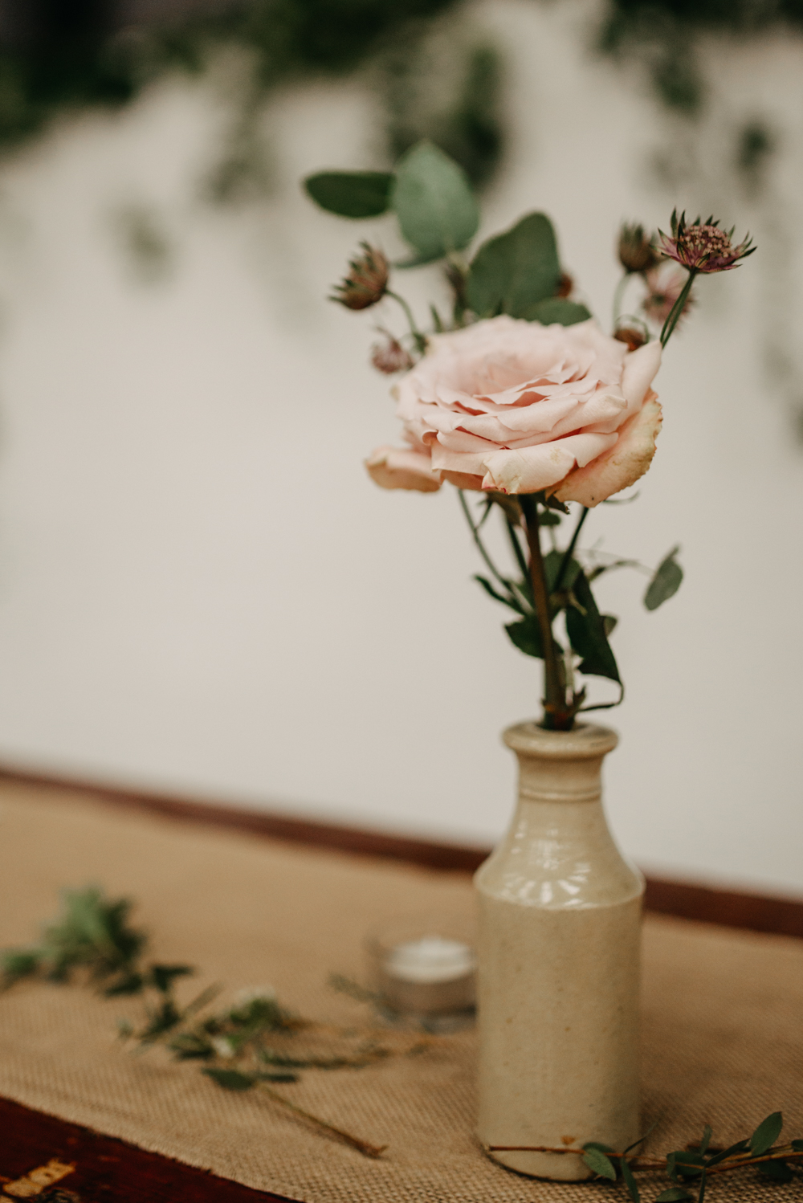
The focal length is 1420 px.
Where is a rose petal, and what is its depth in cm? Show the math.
Pixel: (542, 462)
Opposite edges: (483, 481), (617, 438)
Size in the image = sqrt((617 - 483)^2 + (481 - 438)^2) = 141 px
Actual size ≈ 4.5 cm
Depth = focal length * actual size / size in the image = 1420 * 4.5 / 141 = 45.3 cm
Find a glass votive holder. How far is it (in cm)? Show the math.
Pixel: (425, 966)
Opposite edges: (370, 932), (474, 999)
Size in the image = sqrt((474 - 370)^2 + (999 - 932)^2) = 124 px
Actual size ≈ 5.5 cm
Depth = focal length * actual size / size in the image = 1420 * 5.5 / 124 = 63.0 cm
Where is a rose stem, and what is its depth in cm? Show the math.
Pixel: (544, 618)
Opposite edges: (527, 493), (558, 729)
Size in the image = sqrt((558 - 527)^2 + (729 - 493)^2) = 238 px
Actual size ≈ 8.6 cm
Depth = focal length * actual size / size in the image = 1420 * 8.6 / 238 = 51.3 cm
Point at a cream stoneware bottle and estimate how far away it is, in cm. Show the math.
Pixel: (558, 965)
Opposite edges: (554, 1178), (561, 734)
Size in the image = sqrt((561 - 554)^2 + (1178 - 734)^2) = 444 px
Actual size ≈ 15.6 cm
Depth = focal length * actual size / size in the image = 1420 * 15.6 / 444 = 49.9 cm
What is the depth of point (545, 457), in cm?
44.7
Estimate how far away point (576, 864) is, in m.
0.497
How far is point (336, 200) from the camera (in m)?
0.573
